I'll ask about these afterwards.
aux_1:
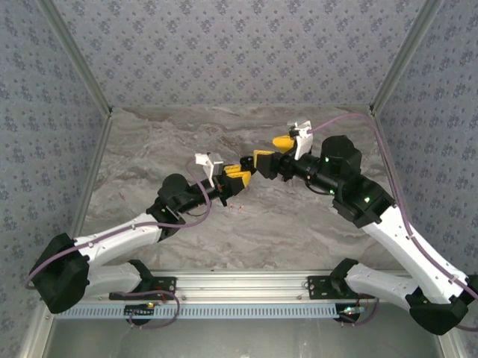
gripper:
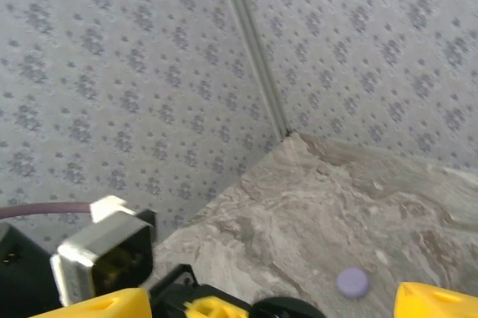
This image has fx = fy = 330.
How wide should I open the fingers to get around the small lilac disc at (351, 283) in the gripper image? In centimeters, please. 4.8 centimetres
